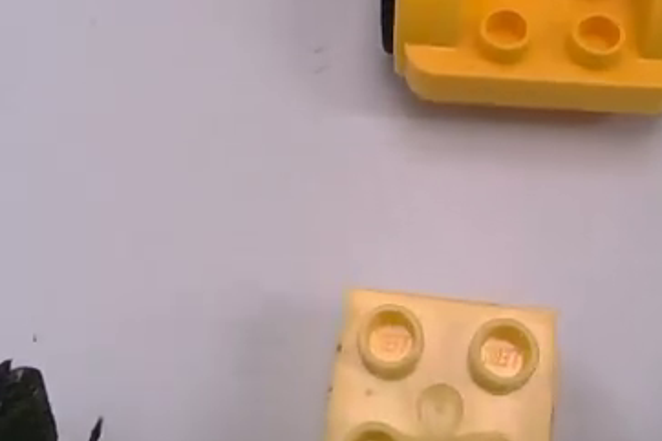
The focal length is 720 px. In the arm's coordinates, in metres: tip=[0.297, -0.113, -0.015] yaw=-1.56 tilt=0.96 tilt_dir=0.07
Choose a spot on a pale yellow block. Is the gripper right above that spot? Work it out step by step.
Pale yellow block: at (434, 438)
Where the gripper would land: (401, 415)
Offset right in the image ≈ 0.005 m
Offset up in the image ≈ -0.002 m
Image right, in the arm's axes = (cos(yaw), sin(yaw)) = (cos(-1.56), sin(-1.56)) = (0.011, -1.000)
Image up, in the arm's axes = (-sin(yaw), cos(yaw)) = (1.000, 0.011)
Move = offset right * image right + offset up * image up = 0.005 * (0.011, -1.000) + (-0.002) * (1.000, 0.011) = (-0.002, -0.005) m
Goal = tip + move = (0.297, -0.113) + (-0.002, -0.005) = (0.295, -0.118) m
Length of the move = sqrt((-0.002)^2 + (-0.005)^2) = 0.005 m
Lined up (within 0.02 m)? 0.005 < 0.02, so yes
